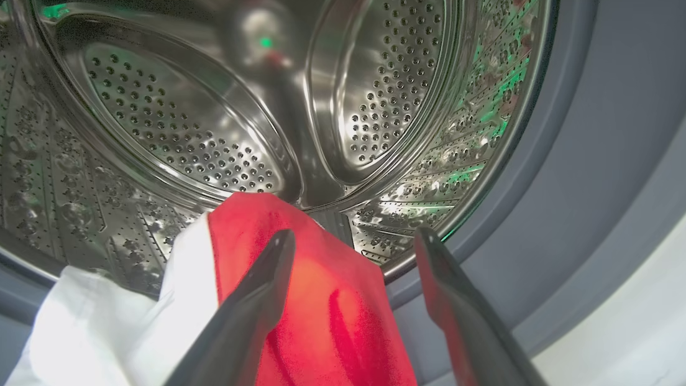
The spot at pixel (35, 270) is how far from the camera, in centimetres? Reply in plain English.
The camera sees the spot at pixel (35, 270) at a depth of 19.2 centimetres.

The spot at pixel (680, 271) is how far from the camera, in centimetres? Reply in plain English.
The camera sees the spot at pixel (680, 271) at a depth of 11.7 centimetres.

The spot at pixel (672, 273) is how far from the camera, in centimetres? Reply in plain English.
The camera sees the spot at pixel (672, 273) at a depth of 11.8 centimetres.

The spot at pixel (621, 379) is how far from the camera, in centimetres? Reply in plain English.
The camera sees the spot at pixel (621, 379) at a depth of 14.0 centimetres.

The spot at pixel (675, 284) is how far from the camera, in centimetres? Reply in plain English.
The camera sees the spot at pixel (675, 284) at a depth of 12.0 centimetres.

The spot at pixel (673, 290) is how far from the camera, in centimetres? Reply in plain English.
The camera sees the spot at pixel (673, 290) at a depth of 12.1 centimetres.

